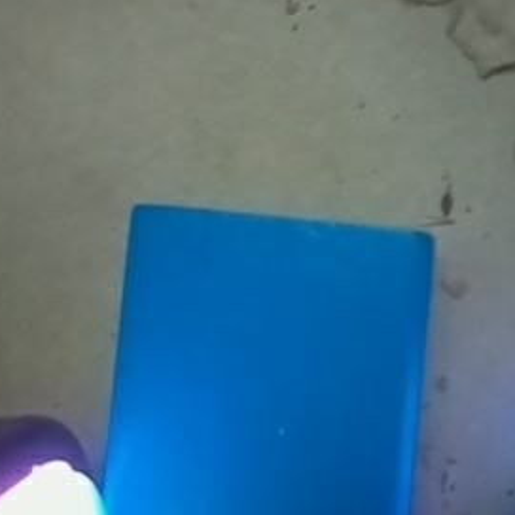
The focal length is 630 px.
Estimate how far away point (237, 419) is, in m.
0.063
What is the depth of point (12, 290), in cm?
7.4
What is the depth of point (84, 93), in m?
0.075
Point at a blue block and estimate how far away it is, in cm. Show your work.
Location: (273, 332)
Opposite edges: (110, 440), (414, 470)
Span in the image = sqrt((414 - 110)**2 + (470 - 440)**2) = 305 px
Real span ~ 3.1 cm
Depth = focal length * real span / span in the image = 630 * 3.1 / 305 = 6.4 cm
